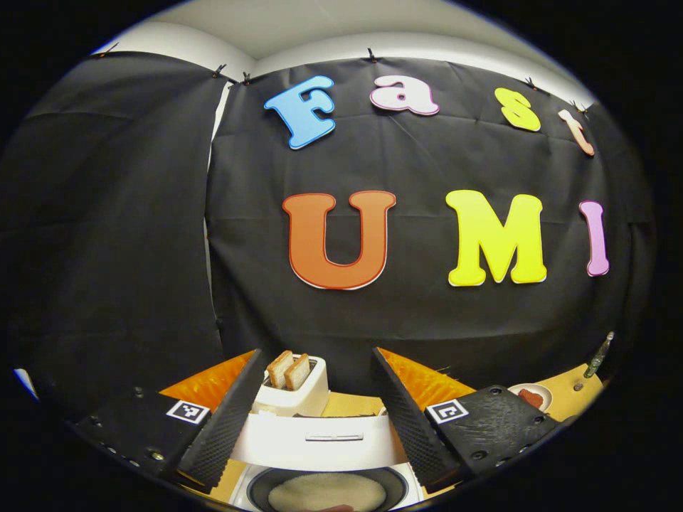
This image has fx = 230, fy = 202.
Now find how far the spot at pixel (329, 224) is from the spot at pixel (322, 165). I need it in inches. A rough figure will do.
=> 8
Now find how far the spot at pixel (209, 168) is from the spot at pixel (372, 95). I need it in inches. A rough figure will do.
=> 24
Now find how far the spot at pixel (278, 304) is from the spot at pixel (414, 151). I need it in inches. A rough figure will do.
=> 24
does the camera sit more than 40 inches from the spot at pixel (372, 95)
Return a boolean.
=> False
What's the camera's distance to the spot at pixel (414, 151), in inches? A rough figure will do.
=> 22
